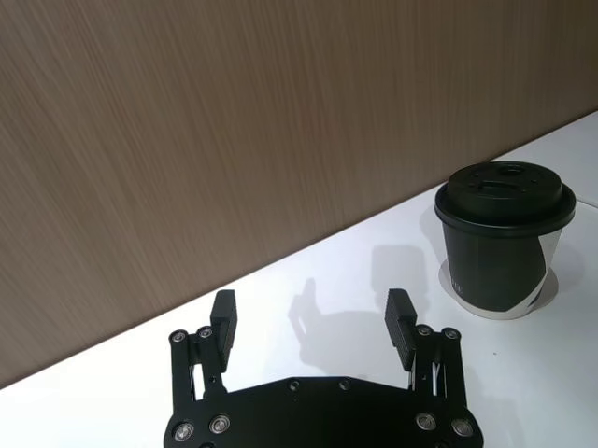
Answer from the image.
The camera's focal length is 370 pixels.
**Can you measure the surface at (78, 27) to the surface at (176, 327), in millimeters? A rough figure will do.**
About 254mm

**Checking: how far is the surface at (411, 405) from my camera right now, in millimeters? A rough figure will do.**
About 111mm

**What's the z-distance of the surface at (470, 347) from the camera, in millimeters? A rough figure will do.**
About 261mm

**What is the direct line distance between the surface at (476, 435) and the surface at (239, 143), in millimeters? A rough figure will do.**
About 292mm

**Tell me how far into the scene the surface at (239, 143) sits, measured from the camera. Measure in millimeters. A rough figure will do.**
About 341mm

